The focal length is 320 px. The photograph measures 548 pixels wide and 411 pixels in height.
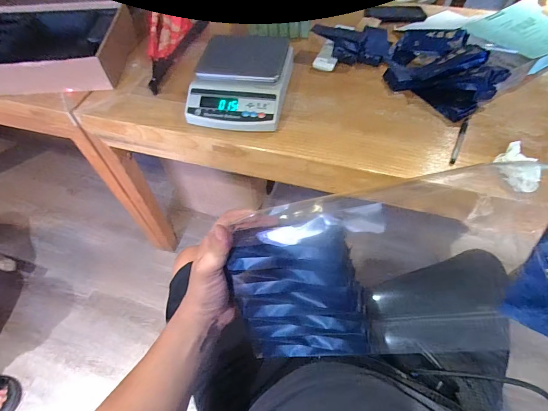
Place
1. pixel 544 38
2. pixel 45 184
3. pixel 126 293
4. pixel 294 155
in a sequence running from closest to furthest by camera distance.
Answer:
pixel 294 155, pixel 544 38, pixel 126 293, pixel 45 184

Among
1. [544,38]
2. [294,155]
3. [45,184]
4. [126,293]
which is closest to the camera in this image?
[294,155]

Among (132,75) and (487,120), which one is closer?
(487,120)

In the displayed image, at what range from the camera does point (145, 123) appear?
0.684m

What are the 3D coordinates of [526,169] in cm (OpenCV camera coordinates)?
(43.7, -6.2, 55.6)

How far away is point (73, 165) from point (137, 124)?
105.7cm

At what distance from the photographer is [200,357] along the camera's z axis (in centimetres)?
36.1

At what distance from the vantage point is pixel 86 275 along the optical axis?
123.2 cm

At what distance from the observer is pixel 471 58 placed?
2.151ft

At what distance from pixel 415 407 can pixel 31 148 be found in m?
1.968

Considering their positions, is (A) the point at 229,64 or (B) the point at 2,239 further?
(B) the point at 2,239

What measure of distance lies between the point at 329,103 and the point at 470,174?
314mm

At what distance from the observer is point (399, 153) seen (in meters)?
0.624

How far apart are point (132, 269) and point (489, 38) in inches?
53.32

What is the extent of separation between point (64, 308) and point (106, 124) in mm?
837

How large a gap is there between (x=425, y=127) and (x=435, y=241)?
0.731 meters

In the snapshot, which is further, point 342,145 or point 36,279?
point 36,279

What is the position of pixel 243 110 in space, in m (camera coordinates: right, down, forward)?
(-0.060, -0.189, 0.642)

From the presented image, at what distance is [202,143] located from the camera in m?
0.672

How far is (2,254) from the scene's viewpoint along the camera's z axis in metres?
1.248

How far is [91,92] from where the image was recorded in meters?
0.736

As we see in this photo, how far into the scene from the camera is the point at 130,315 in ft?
3.703

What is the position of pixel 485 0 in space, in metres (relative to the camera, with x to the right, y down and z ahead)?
(1.044, -1.012, 1.589)
